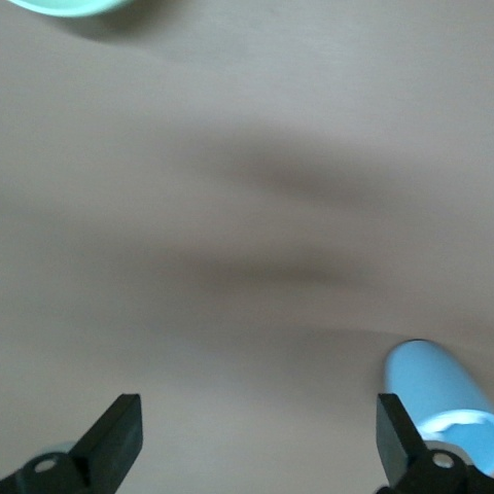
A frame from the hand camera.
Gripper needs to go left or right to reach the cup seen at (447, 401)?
right
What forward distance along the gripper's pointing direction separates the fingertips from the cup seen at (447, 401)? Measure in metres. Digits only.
0.115
